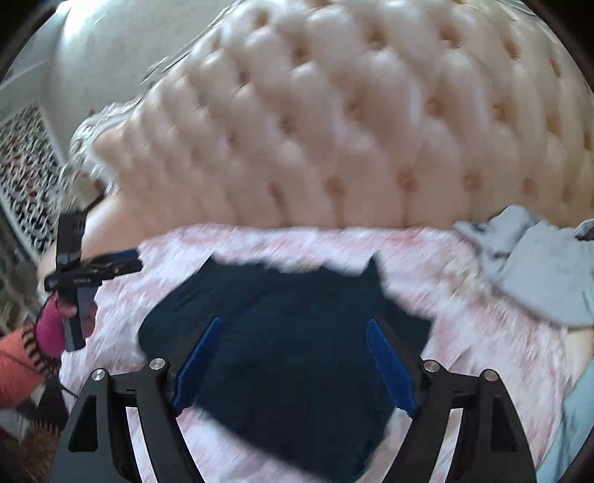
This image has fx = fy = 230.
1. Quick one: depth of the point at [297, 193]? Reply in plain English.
Relative to the camera, the point at [297, 193] sits at a depth of 46.8 centimetres.
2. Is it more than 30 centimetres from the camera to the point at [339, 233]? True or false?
True.
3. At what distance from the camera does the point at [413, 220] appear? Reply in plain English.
The distance from the camera to the point at [413, 220] is 40.2 centimetres.
